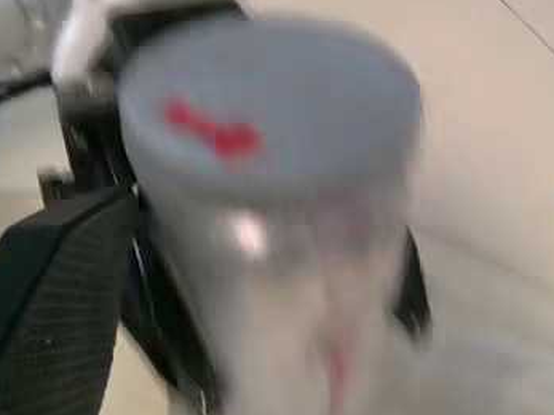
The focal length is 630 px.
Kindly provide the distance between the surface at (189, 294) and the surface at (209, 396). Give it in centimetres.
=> Looks like 2.1 cm.
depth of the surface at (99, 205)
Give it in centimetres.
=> Estimated at 9.2 cm.
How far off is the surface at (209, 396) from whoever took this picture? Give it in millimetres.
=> Depth: 121 mm.
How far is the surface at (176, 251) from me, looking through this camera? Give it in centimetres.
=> Its depth is about 10.9 cm.
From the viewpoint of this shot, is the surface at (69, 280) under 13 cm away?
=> Yes.
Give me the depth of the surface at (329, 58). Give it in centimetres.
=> The camera is 11.0 cm from the surface at (329, 58).
